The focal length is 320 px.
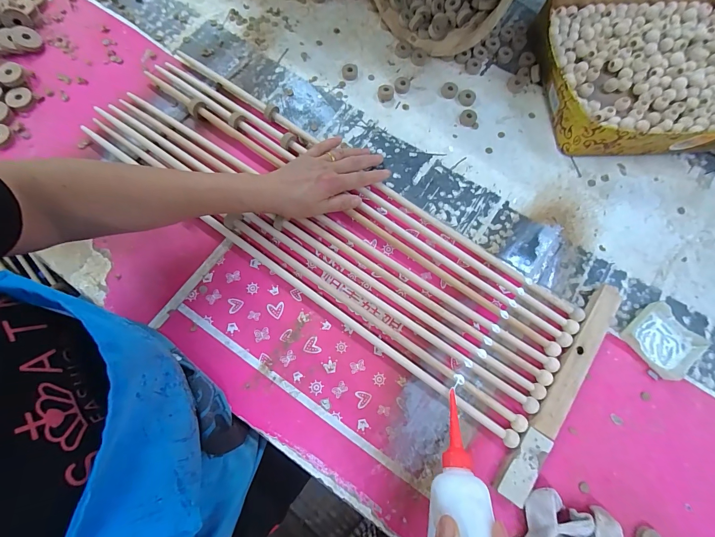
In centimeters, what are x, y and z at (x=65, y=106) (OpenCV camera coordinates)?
(-43.6, -24.1, 47.7)

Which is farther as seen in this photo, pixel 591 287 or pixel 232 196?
pixel 591 287

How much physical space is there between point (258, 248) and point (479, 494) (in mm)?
366

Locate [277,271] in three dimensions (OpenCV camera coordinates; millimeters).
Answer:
(-107, 4, 426)

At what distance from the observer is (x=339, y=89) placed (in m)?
0.51

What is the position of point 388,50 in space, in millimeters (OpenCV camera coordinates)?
(51, -364, 534)

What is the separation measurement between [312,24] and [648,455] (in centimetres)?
78.4

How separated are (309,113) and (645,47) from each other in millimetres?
537

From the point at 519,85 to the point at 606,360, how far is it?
0.43 metres

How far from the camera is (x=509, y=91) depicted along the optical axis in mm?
521

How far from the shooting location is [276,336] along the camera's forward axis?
405 mm

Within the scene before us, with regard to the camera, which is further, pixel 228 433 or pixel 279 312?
pixel 279 312

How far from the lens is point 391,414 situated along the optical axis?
1.267ft

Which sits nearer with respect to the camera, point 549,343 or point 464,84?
point 549,343

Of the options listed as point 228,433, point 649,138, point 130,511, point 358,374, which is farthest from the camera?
point 649,138

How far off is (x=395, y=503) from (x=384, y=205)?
0.37 meters

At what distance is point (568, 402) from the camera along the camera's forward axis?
37.9 centimetres

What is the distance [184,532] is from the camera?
23.2cm

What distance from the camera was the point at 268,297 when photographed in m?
0.42

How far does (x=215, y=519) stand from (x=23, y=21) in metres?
0.76

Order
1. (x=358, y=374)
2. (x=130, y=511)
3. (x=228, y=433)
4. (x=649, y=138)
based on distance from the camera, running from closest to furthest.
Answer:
(x=130, y=511), (x=228, y=433), (x=358, y=374), (x=649, y=138)

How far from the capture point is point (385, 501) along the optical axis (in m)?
0.36

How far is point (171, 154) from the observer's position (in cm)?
45.9
